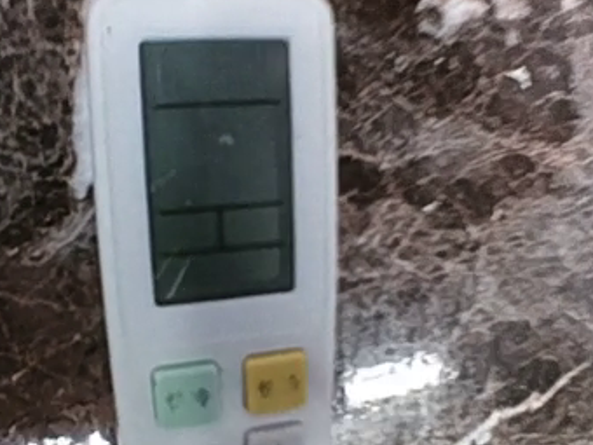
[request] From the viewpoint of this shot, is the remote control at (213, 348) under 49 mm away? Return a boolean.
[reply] False
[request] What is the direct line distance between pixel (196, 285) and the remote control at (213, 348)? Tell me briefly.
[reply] 10 mm or so.
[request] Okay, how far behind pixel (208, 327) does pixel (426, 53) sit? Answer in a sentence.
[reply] That's about 27 mm.
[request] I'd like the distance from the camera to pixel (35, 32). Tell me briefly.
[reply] Maybe 87 mm.
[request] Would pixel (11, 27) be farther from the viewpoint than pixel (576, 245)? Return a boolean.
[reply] False
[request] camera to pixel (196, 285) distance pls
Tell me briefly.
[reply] Close to 84 mm.
